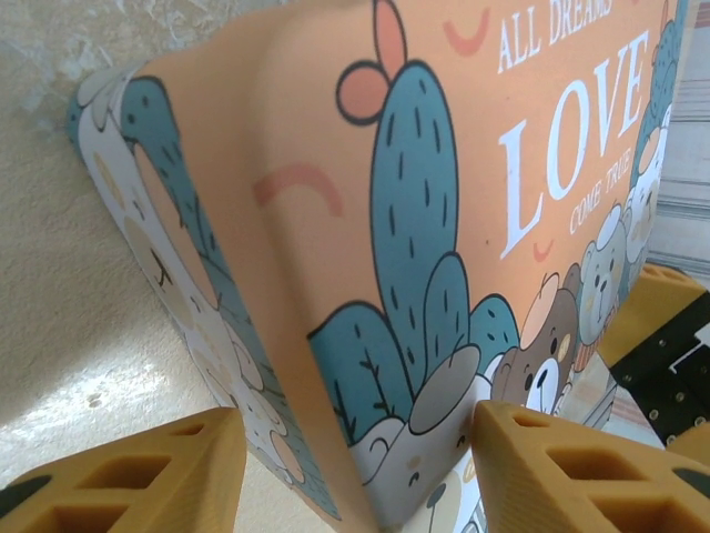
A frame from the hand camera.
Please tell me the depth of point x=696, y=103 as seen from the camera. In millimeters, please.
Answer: 525 millimetres
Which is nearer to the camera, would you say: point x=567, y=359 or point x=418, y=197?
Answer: Point x=418, y=197
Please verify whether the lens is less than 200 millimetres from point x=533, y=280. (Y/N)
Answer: Y
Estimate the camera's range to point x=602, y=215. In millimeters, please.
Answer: 129 millimetres
